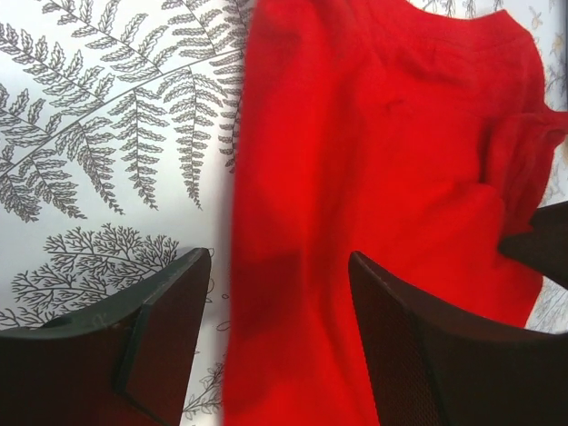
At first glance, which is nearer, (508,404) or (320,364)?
(508,404)

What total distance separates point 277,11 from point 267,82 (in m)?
0.029

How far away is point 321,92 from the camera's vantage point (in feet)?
0.535

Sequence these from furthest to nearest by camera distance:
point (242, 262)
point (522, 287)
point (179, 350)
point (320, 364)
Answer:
point (522, 287), point (320, 364), point (242, 262), point (179, 350)

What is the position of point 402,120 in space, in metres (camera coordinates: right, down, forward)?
(0.066, -0.052, 0.199)

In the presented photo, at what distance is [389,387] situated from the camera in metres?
0.091

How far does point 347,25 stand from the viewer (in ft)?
0.528

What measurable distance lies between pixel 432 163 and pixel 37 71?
0.651 feet

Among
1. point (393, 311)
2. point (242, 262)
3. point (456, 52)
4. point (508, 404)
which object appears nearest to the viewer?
point (508, 404)

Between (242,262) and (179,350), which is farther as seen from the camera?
(242,262)

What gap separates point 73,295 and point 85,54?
8.5 centimetres

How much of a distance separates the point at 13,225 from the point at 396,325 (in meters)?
0.122

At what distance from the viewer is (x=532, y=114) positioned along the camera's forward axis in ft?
0.815

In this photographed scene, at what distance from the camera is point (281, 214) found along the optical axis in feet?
0.516

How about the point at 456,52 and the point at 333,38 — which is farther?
the point at 456,52

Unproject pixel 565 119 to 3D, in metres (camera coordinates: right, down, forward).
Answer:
(0.210, -0.070, 0.265)

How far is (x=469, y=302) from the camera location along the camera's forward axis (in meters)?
0.247

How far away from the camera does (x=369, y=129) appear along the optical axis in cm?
18.0

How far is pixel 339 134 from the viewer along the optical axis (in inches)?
6.88

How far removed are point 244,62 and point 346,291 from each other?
119 mm

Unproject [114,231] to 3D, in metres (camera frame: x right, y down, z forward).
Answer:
(-0.063, 0.007, 0.131)

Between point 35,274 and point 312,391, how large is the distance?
133mm

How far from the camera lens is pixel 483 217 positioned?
0.232m
